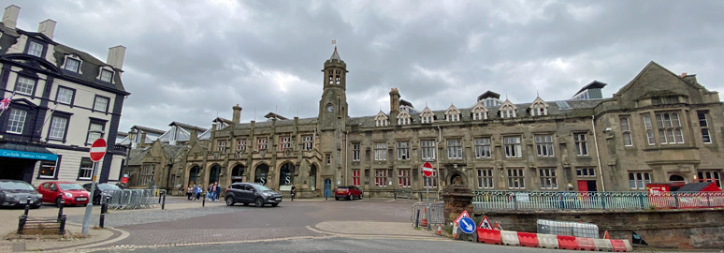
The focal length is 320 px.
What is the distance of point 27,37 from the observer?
80.3 ft

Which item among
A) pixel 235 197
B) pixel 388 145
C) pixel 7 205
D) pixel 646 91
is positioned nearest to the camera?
pixel 7 205

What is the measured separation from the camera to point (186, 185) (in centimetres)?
4000

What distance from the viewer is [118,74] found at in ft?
101

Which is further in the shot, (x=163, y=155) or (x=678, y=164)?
(x=163, y=155)

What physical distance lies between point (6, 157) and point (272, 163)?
66.9ft

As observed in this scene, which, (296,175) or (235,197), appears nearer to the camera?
(235,197)

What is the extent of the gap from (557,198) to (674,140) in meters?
17.8

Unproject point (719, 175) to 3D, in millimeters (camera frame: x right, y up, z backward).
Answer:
(26701, -3665, -23750)

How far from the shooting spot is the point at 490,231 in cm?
1114

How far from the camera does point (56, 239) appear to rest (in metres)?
8.24

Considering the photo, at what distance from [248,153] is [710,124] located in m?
42.5

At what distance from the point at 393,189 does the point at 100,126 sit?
27961 millimetres

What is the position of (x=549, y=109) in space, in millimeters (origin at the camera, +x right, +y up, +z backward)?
(19098, 1762, -32406)

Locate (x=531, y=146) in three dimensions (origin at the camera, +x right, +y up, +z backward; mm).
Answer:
(16404, -1943, -30750)

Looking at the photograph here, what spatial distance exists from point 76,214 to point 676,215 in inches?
1118

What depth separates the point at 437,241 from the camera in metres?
10.3

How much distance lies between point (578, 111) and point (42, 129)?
45241 mm

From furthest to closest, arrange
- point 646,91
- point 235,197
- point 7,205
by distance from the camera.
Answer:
1. point 646,91
2. point 235,197
3. point 7,205

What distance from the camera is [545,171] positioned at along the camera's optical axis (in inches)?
1187

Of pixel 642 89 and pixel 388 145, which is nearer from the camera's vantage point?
pixel 642 89

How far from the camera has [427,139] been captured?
34.5 meters

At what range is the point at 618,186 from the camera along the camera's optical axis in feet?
84.7
